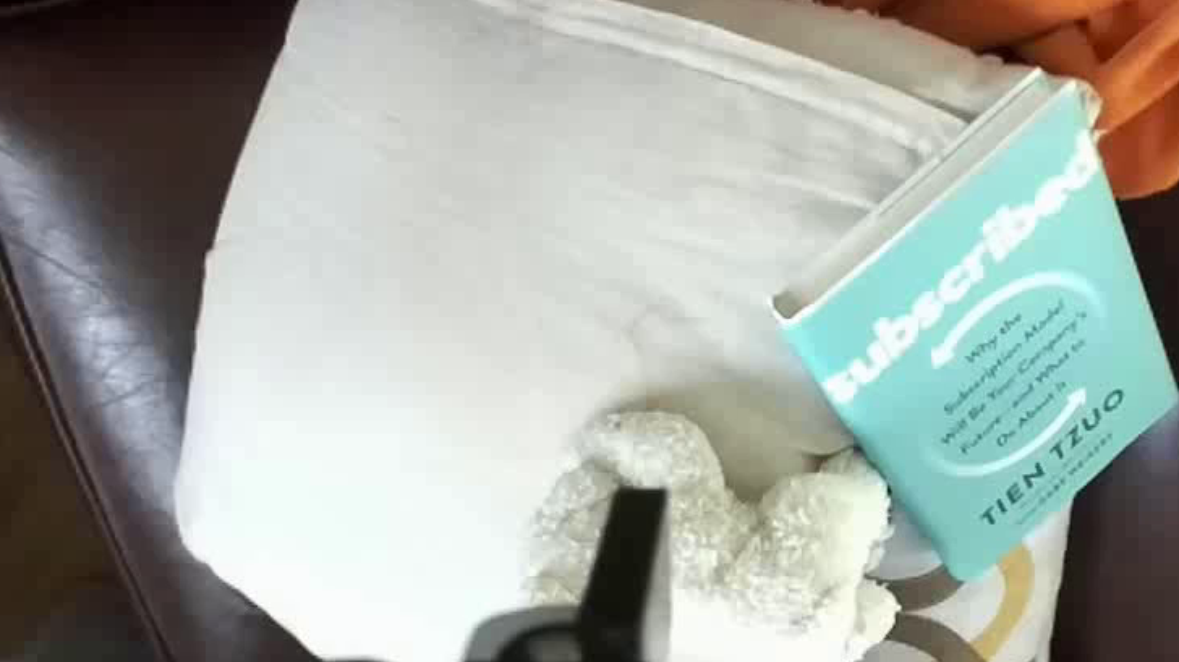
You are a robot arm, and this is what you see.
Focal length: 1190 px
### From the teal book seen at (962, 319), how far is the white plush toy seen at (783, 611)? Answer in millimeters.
154 millimeters.

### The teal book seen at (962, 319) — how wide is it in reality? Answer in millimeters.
159 millimeters.

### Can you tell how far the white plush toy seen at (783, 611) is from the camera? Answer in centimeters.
49.4 centimeters.

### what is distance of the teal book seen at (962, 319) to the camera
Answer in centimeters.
53.4 centimeters.

